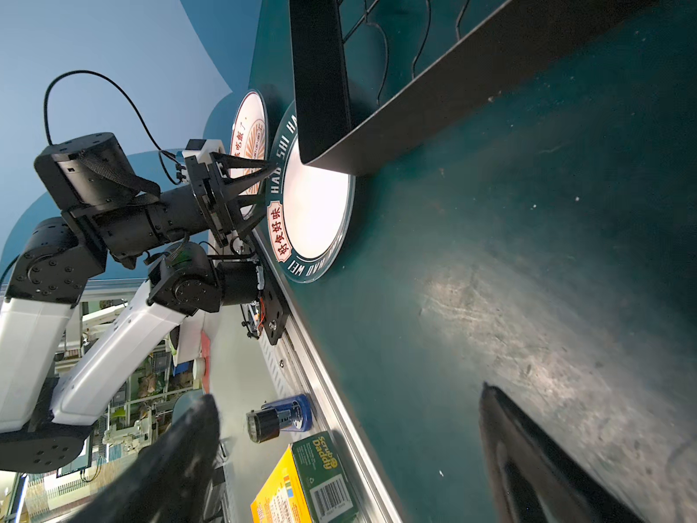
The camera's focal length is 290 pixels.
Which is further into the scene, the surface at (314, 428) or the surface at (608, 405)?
the surface at (314, 428)

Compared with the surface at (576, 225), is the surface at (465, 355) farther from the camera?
yes

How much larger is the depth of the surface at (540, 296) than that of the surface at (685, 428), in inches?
about 1.5 in

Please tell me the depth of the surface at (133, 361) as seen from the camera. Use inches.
about 14.2 in

